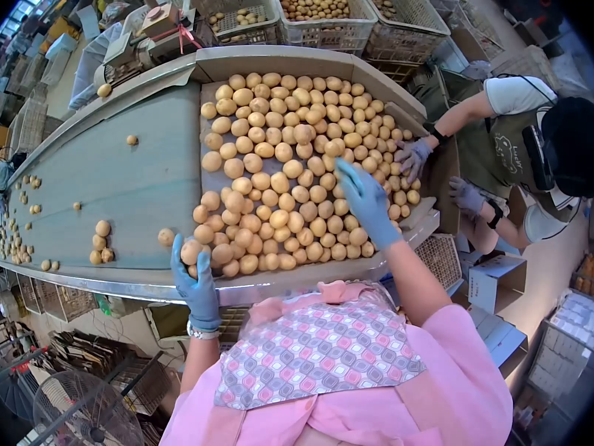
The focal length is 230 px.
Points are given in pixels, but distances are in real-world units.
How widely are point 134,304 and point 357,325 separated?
122.4 cm

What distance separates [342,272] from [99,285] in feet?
2.204

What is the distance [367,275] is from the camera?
1.772 feet

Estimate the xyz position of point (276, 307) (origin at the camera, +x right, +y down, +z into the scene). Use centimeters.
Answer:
(-3.1, 13.0, 33.2)

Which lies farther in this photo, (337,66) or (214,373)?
(337,66)

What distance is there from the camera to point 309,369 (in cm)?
21.1

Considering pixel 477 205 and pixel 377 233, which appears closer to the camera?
pixel 377 233

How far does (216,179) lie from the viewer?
50.4 cm

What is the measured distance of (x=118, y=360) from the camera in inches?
49.52

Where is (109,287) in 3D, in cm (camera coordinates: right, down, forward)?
(-50.3, 17.2, 44.0)

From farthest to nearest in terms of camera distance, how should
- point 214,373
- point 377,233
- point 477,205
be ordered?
point 477,205 > point 377,233 > point 214,373

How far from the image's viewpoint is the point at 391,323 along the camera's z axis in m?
0.255

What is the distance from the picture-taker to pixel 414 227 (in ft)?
1.879

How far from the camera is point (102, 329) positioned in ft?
4.889

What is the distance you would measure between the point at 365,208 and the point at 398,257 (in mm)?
114

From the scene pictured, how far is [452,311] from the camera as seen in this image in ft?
0.968

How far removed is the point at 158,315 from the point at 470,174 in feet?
4.752

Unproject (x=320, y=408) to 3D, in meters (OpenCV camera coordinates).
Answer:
(0.025, 0.174, 0.161)

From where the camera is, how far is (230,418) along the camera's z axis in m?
0.161

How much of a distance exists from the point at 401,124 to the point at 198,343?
2.609 ft

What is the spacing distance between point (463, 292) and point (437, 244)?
464 mm

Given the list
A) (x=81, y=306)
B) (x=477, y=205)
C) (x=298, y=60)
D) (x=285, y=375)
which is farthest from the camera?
(x=81, y=306)

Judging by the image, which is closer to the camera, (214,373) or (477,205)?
(214,373)
